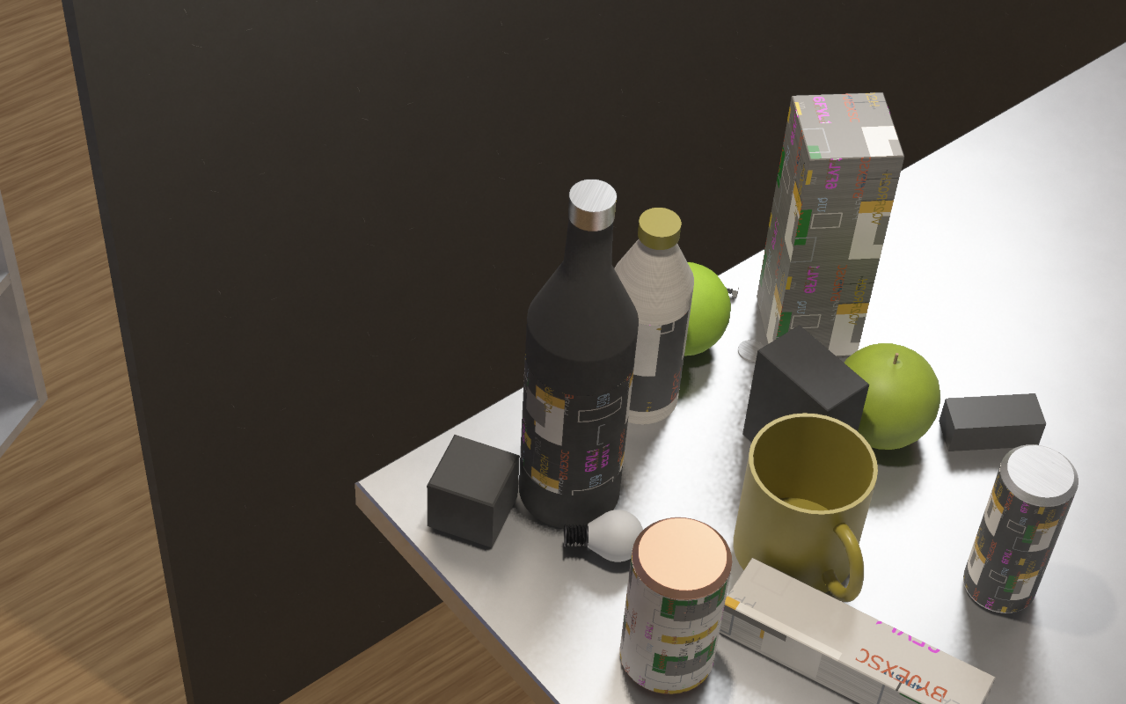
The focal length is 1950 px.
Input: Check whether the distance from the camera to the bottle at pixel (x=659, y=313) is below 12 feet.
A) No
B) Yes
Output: B
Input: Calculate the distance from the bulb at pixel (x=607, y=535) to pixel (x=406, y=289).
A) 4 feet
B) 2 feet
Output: B
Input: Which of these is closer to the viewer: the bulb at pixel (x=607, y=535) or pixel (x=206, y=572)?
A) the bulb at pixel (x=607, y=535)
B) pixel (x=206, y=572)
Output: A
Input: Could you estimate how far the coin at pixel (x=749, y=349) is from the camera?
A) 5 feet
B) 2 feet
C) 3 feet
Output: A
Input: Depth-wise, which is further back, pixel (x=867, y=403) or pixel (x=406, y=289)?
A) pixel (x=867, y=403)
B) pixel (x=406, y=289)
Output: B
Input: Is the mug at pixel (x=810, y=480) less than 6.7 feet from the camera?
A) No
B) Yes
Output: B
